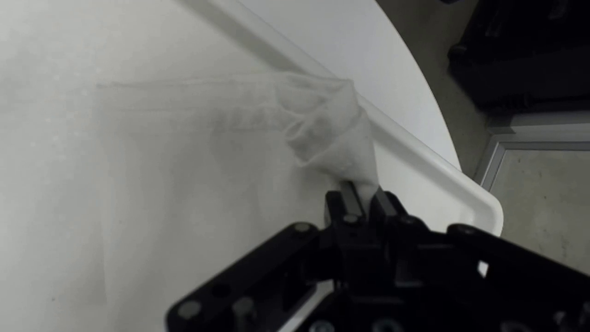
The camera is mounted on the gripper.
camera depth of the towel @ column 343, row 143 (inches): 6.7
